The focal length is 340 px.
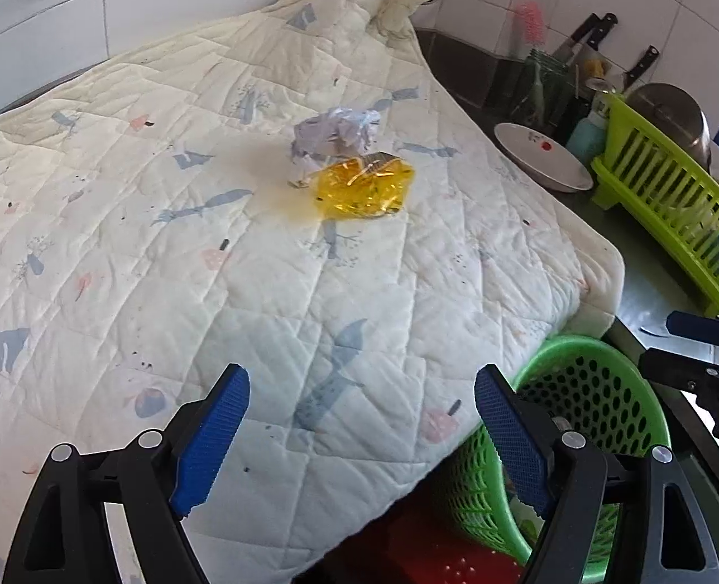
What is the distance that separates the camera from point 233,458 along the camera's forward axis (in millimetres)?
177

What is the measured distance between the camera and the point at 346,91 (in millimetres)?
429

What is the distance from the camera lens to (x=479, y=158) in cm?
41.9

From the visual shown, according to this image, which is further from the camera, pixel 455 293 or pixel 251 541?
pixel 455 293

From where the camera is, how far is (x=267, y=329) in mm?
233

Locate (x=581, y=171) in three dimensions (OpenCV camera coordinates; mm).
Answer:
(375, -199, 465)

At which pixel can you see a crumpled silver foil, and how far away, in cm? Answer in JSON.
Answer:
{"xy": [335, 138], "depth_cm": 29.4}

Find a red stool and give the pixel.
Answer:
(455, 576)

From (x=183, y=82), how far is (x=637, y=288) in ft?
2.177

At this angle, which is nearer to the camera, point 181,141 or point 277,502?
point 277,502

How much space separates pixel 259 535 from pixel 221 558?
2.9 centimetres

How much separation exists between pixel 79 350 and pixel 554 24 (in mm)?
1020

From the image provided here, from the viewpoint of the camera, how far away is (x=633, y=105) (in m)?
0.354

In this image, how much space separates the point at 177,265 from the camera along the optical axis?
0.250m

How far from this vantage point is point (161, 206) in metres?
0.285

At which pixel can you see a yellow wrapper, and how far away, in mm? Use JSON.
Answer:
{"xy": [364, 184], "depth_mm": 293}

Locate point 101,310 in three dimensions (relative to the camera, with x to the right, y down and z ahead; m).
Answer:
(-0.199, 0.016, 0.211)

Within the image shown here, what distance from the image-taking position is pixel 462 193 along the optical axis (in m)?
0.373

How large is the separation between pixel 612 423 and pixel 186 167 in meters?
0.604

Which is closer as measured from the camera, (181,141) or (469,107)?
(181,141)
